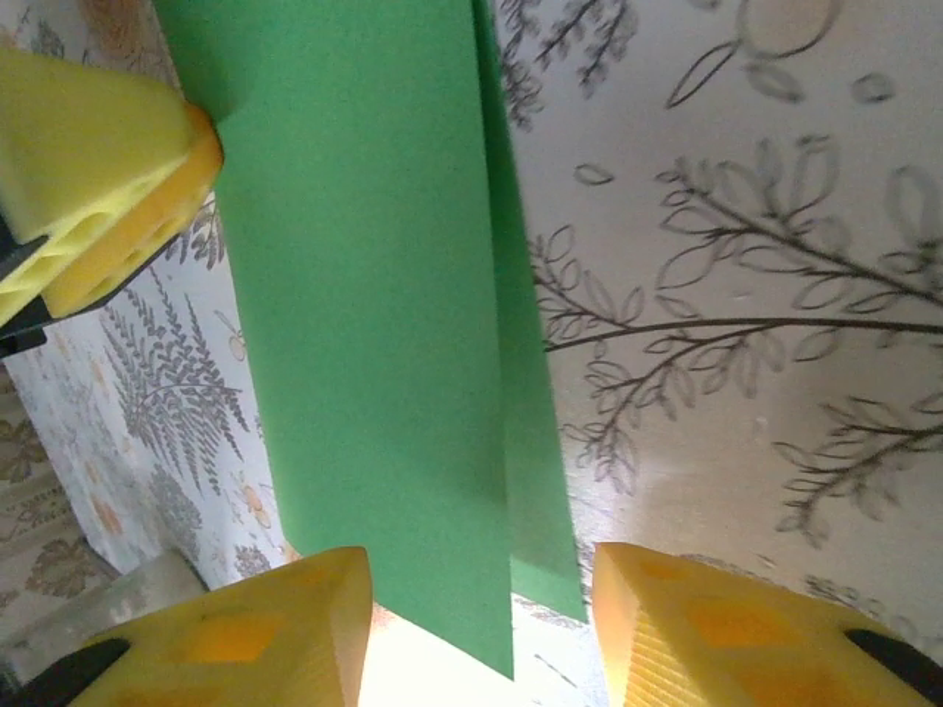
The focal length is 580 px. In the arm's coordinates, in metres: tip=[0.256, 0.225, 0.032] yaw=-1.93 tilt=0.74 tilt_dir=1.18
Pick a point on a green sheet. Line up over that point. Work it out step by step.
Green sheet: pixel (345, 103)
Going straight down, the gripper lands at: (555, 510)
Gap right in the image ≈ -0.048 m
Gap up in the image ≈ 0.070 m
Image right, in the arm's axes = (cos(yaw), sin(yaw)) = (cos(-1.93), sin(-1.93)) = (-0.352, -0.936)
Image up, in the arm's axes = (-sin(yaw), cos(yaw)) = (0.936, -0.352)
Move = gap right · image right + gap up · image up = -0.048 · (-0.352, -0.936) + 0.070 · (0.936, -0.352) = (0.082, 0.020) m
New position = tip + move = (0.256, 0.225) + (0.082, 0.020) = (0.338, 0.245) m
Length of the move = √(0.082² + 0.020²) = 0.084 m
Lined up before moving (within 0.02 m)? 0.084 ≥ 0.02, so no
